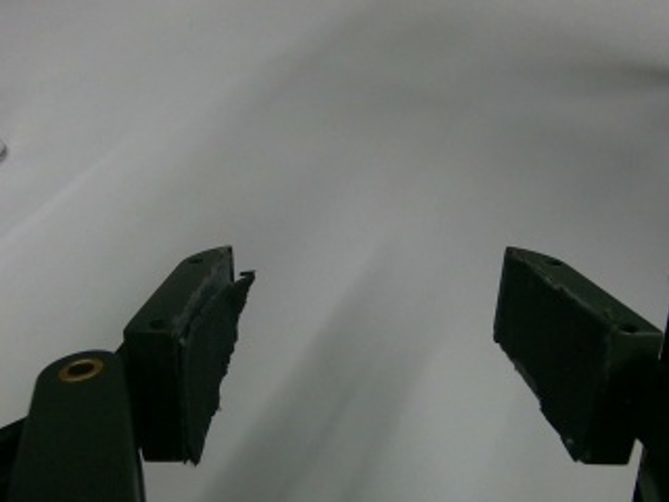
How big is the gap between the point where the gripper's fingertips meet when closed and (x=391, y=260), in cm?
9.4

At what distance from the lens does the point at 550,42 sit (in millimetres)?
309

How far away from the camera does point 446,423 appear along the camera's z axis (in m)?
0.171

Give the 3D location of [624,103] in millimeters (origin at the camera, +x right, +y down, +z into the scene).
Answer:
(182, -93, 286)

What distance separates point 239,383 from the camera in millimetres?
169

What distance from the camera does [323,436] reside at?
0.163 meters

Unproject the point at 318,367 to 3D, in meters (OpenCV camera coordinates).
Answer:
(-0.006, 0.045, 0.176)

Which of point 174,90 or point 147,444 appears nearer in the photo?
point 147,444

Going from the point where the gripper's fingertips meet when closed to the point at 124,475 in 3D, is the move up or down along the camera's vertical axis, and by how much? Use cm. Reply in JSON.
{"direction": "down", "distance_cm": 1.8}

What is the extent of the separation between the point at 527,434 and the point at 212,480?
0.117 metres

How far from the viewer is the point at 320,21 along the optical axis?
0.951 feet

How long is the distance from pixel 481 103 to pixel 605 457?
0.234 meters

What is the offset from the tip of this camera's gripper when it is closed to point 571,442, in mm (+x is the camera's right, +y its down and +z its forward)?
(31, 25, -37)

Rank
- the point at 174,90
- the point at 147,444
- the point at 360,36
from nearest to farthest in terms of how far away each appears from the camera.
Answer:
the point at 147,444 < the point at 174,90 < the point at 360,36

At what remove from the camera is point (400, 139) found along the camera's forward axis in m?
0.245

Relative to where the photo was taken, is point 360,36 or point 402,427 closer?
point 402,427

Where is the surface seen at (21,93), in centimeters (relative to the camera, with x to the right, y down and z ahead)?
(-16.2, -8.2, 23.0)

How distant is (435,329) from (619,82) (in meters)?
0.229

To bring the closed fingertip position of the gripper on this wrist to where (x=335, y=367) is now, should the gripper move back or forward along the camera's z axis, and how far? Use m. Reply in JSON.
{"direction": "forward", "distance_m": 0.064}

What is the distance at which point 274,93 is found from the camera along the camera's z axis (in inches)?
9.89

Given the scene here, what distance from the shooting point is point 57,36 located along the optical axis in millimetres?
254

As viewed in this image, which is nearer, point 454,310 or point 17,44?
point 454,310

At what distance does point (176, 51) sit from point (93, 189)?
0.105m

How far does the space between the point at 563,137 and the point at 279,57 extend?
0.565ft

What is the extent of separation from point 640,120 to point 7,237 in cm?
34.8

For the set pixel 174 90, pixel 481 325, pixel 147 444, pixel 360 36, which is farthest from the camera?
pixel 360 36

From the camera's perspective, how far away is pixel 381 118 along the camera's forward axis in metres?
0.251
